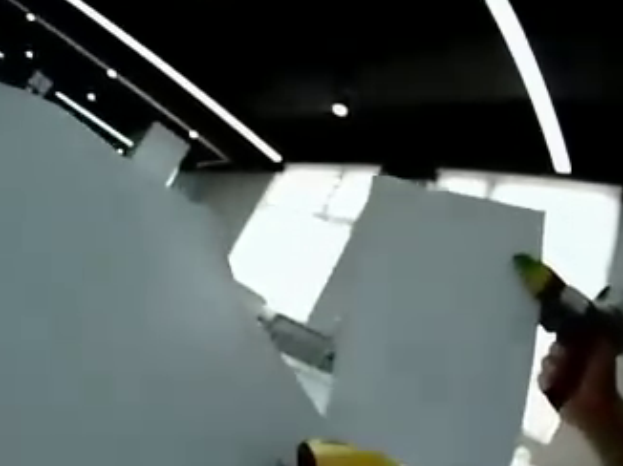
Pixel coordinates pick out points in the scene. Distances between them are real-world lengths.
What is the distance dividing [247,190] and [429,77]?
3460 mm

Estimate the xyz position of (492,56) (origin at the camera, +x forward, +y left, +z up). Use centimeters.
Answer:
(224.4, -118.5, 113.9)

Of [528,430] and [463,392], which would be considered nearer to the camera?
[463,392]

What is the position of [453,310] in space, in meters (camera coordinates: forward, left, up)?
(0.367, -0.138, -0.072)

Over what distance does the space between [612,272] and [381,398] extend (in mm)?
2489

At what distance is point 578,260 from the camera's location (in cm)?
224.2

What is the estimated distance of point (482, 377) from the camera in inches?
13.54

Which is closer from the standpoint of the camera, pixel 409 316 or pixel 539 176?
pixel 409 316

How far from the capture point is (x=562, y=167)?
2.213 metres

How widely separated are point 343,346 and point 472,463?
17.5cm

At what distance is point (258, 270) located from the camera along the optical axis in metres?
4.472

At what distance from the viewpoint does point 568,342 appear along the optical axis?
353mm

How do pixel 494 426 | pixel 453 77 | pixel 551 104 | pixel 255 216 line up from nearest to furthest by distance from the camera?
1. pixel 494 426
2. pixel 551 104
3. pixel 453 77
4. pixel 255 216

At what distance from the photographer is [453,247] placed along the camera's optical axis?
0.390 meters

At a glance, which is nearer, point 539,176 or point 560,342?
point 560,342

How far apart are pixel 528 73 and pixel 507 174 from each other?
1.336 m

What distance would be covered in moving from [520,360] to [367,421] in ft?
0.544

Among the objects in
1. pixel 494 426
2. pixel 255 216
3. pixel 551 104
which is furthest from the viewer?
pixel 255 216

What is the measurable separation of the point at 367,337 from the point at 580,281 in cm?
247.1

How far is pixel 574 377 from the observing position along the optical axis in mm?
343

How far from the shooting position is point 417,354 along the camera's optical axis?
1.157 ft

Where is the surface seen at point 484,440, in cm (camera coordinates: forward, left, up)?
(32.3, -17.0, -19.3)

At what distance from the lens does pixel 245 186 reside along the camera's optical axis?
574.2 cm
